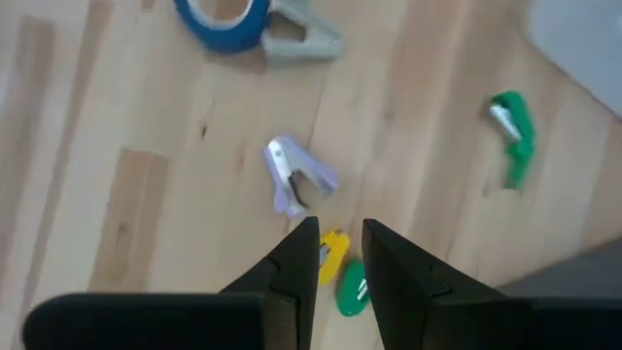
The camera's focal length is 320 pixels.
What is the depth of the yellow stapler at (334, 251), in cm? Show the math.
Real size ≈ 3.5 cm
Opposite edges: (333, 278), (335, 229)
Size in pixels = √((335 − 333)² + (278 − 229)²) = 49 px
Distance = focal length × real size / size in pixels = 320 × 3.5 / 49 = 22.9 cm
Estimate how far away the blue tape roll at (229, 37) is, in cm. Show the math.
Real size ≈ 5.1 cm
Opposite edges: (189, 27), (265, 27)
Size in pixels = 265 − 189 = 76 px
Distance = focal length × real size / size in pixels = 320 × 5.1 / 76 = 21.5 cm
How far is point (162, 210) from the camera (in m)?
0.233
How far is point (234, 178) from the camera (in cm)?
23.4
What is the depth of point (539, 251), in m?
0.240
